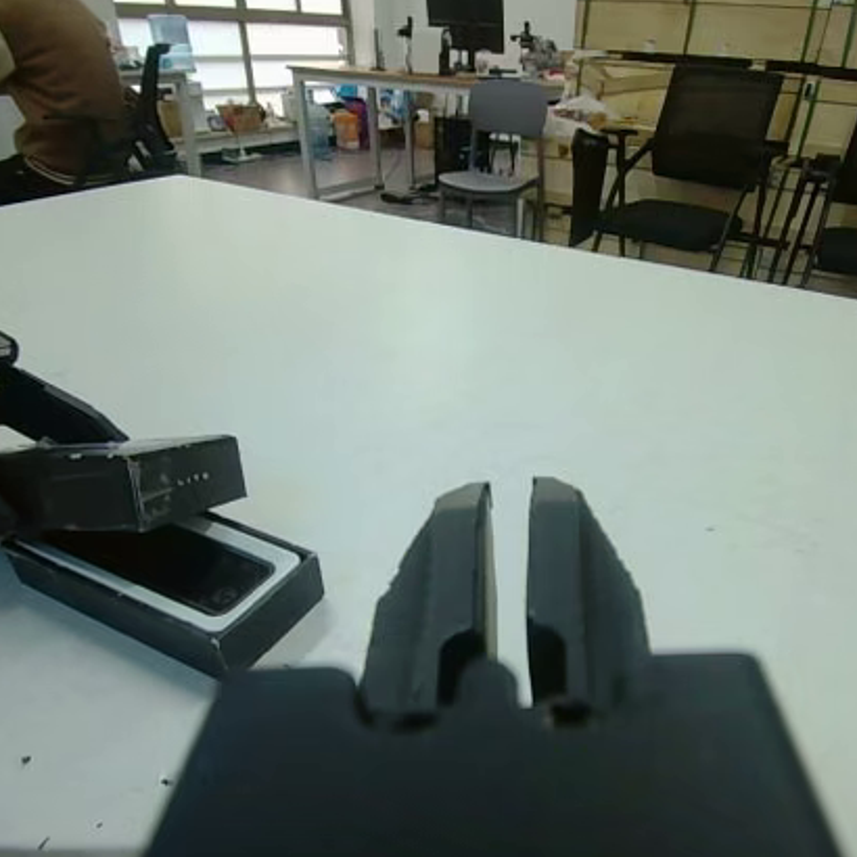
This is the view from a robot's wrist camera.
the box longest visible dimension - 96mm
the box at (239, 621)–the lid at (113, 483) distance - 64mm
the box grasp width - 46mm
